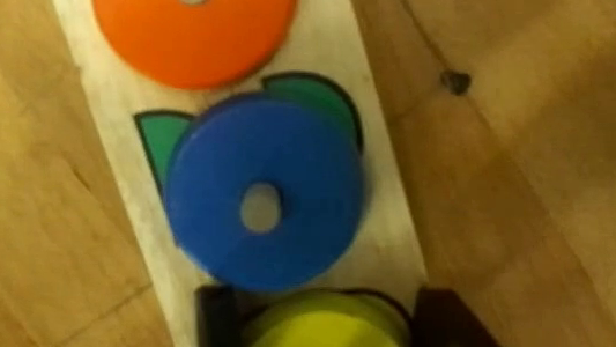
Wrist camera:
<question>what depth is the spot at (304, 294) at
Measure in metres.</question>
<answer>0.171</answer>
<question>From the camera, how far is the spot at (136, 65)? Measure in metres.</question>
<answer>0.156</answer>
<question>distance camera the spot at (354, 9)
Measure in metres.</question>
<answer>0.180</answer>
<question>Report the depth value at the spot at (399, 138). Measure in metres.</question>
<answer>0.186</answer>
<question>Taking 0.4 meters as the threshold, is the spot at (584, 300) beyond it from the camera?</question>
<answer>No</answer>
